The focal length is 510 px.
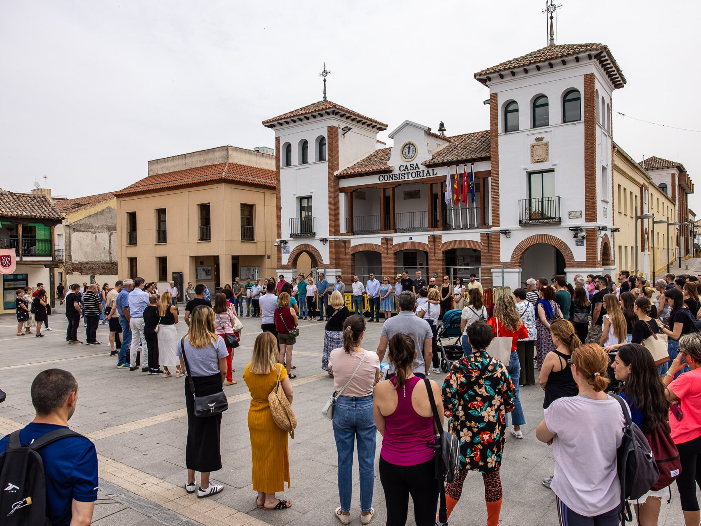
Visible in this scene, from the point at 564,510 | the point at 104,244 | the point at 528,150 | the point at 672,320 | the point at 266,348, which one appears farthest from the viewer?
the point at 104,244

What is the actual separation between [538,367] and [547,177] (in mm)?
12242

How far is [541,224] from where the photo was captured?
64.5 feet

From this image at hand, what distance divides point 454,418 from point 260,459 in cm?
182

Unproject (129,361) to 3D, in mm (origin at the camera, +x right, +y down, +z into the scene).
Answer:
(-5059, 2266, 11747)

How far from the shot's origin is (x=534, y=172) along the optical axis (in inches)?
794

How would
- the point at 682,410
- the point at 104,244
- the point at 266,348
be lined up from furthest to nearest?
the point at 104,244
the point at 266,348
the point at 682,410

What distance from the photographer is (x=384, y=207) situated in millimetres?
25744

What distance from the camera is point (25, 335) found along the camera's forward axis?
728 inches

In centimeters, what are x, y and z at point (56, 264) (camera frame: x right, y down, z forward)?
(-1849, 10, 3242)

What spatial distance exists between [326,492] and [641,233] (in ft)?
97.1

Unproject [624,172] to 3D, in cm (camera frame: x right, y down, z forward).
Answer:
(1328, -438, 2424)

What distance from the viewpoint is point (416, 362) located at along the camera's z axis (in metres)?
6.21

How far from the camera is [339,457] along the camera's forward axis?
435 cm

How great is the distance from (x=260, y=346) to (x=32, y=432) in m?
2.15

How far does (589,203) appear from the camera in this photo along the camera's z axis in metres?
18.8

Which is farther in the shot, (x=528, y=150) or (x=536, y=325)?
(x=528, y=150)

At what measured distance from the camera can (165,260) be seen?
34.4 meters

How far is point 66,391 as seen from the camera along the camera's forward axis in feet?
9.03

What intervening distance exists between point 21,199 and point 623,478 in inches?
1457

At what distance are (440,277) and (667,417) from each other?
1930cm

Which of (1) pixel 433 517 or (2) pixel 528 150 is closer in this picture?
(1) pixel 433 517

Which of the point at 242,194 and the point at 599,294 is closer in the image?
the point at 599,294
